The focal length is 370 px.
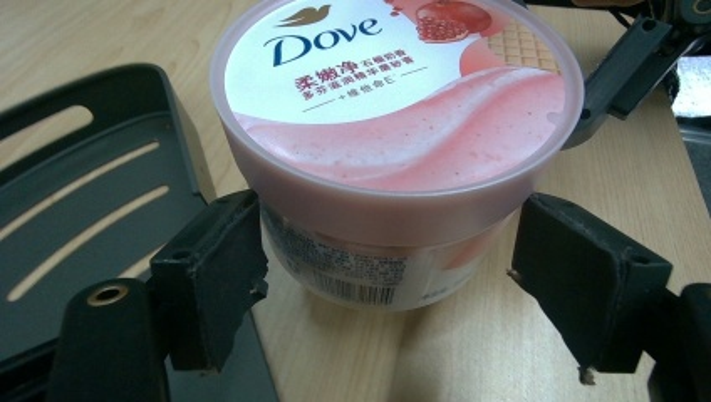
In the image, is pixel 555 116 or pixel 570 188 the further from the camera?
pixel 570 188

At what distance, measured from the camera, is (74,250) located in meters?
0.18

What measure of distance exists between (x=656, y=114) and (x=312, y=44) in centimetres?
23.9

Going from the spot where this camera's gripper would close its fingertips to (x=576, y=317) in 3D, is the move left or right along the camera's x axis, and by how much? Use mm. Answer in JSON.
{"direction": "right", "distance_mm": 35}

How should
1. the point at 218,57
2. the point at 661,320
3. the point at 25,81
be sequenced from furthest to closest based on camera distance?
1. the point at 25,81
2. the point at 218,57
3. the point at 661,320

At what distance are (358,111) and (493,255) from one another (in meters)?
0.12

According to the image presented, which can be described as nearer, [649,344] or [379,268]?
[649,344]

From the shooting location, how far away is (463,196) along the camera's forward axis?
0.07m

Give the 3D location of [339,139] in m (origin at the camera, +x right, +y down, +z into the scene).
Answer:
(-0.003, -0.012, 0.071)

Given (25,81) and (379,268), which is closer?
(379,268)

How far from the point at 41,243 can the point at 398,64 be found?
0.21m

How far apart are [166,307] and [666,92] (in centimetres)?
30.0

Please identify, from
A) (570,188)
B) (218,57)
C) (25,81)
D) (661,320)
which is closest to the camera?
(661,320)

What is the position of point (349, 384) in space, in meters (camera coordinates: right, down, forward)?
(-0.002, 0.072, 0.143)

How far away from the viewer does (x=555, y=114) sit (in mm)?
74

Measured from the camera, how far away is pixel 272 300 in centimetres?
16.5

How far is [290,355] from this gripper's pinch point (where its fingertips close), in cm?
7.7

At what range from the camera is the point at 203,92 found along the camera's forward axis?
257mm

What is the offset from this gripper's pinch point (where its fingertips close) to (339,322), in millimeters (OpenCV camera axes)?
(-17, 45, 44)

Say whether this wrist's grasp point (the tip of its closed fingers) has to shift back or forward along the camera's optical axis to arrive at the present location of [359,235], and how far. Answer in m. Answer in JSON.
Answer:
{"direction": "back", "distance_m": 0.040}

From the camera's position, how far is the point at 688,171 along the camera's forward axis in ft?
0.64

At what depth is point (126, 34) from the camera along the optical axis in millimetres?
314

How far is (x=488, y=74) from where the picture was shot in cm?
8.0

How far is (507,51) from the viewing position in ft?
0.28

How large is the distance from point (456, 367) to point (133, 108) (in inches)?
9.35

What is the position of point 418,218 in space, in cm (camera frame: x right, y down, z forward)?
(1.2, 0.3, 6.8)

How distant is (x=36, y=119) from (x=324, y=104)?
21.6cm
